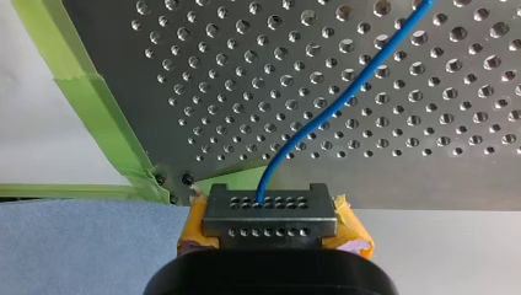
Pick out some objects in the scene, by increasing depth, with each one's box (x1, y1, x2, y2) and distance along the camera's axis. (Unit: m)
1. green tape: [0, 0, 170, 203], 0.255 m
2. perforated metal plate: [64, 0, 521, 210], 0.271 m
3. green tape: [195, 166, 265, 194], 0.332 m
4. green tape: [0, 184, 143, 200], 0.422 m
5. blue cloth: [0, 200, 189, 295], 0.480 m

